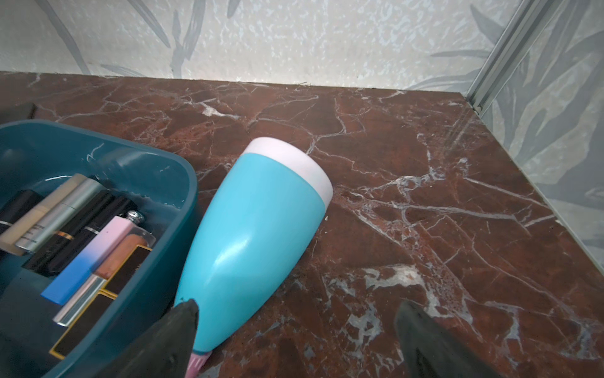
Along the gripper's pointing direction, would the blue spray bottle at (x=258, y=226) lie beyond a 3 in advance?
No
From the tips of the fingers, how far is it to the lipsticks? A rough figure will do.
Around 8 in to the lipsticks.
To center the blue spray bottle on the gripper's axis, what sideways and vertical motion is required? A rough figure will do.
Shift it 1 in to the left and 0 in up.
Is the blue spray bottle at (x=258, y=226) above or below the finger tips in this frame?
In the frame, the blue spray bottle at (x=258, y=226) is above the finger tips.
